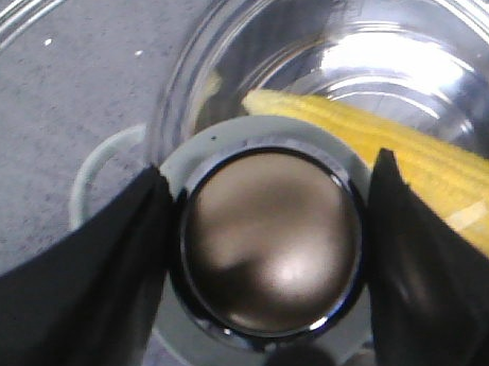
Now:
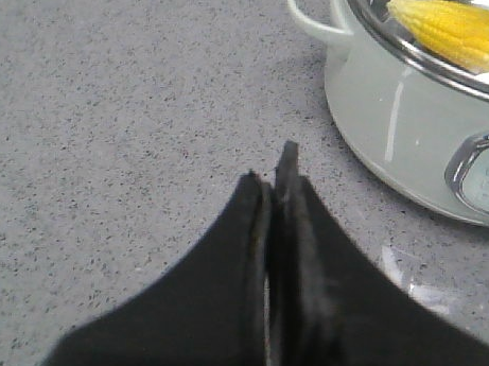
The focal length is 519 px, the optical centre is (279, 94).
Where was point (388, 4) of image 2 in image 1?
[245, 103]
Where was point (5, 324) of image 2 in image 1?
out of view
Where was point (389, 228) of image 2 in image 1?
out of view
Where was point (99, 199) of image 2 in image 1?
out of view
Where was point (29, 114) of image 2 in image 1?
out of view
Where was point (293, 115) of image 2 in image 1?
hidden
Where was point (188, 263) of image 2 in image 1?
on the gripper
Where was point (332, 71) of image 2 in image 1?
hidden
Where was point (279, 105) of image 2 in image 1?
hidden
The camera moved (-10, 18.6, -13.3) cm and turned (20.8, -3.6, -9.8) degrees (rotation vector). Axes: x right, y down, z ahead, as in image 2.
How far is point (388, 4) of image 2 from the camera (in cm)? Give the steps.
Match in image 1: (245, 103)
Lens distortion: small
Without the rotation = (245, 103) rotated by (-20.8, 3.6, 9.8) degrees = (258, 297)
Shift in y = 297 - 4 = 293 px
Pixels from centre = 297 - 94 = 203 px
Depth = (focal length × move down - pixels from centre × move ahead) / shift = (519 × 18.6 - 203 × (-13.3)) / 293 = (9653.4 - (-2699.9)) / 293 = 12353.3 / 293 = 42.2 cm
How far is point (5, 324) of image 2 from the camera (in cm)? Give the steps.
Match in image 1: out of view, so can't triangulate
Depth ≈ 32.5 cm
